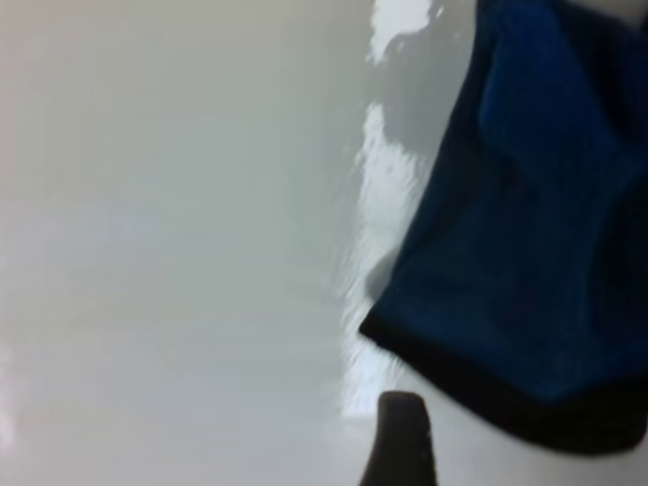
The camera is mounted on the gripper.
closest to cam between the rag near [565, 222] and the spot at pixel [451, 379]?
The rag near [565, 222]
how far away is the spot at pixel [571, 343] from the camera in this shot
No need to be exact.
21 centimetres
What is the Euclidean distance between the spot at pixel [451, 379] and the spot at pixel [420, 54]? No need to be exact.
10 centimetres
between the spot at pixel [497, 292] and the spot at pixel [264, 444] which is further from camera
The spot at pixel [264, 444]
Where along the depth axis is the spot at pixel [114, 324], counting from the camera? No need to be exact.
25 centimetres
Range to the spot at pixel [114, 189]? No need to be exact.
23 centimetres
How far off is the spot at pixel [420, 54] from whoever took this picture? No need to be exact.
20 centimetres
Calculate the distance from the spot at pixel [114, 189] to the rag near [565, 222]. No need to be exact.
13 centimetres
